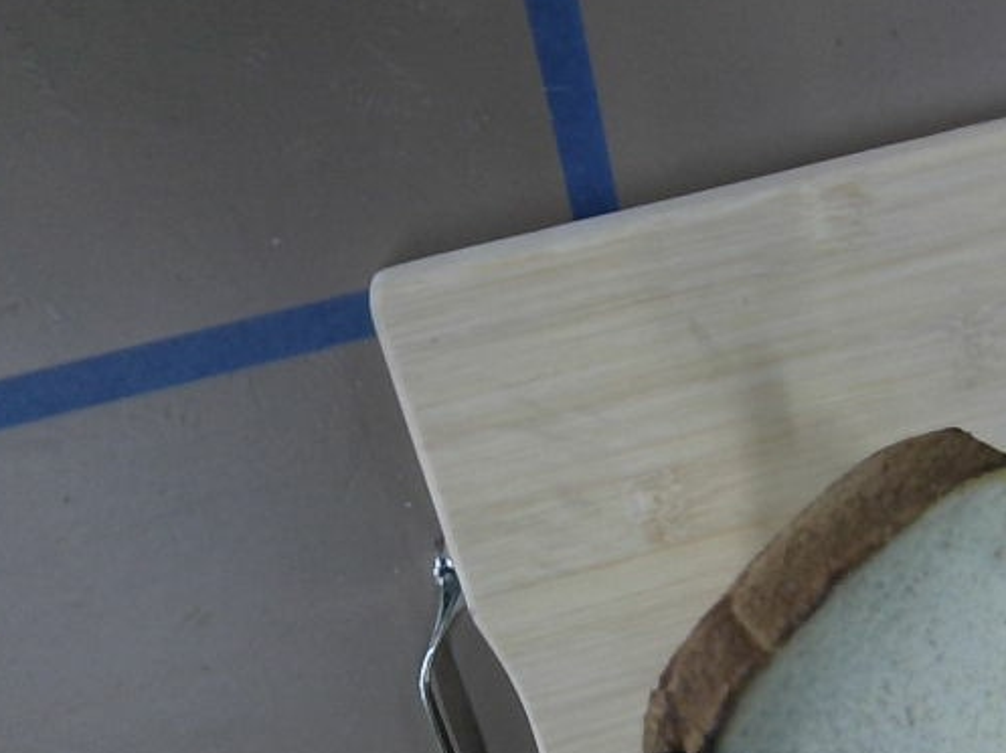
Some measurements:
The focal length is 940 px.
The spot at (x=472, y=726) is 0 millimeters above the table.
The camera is 196 millimeters above the table.
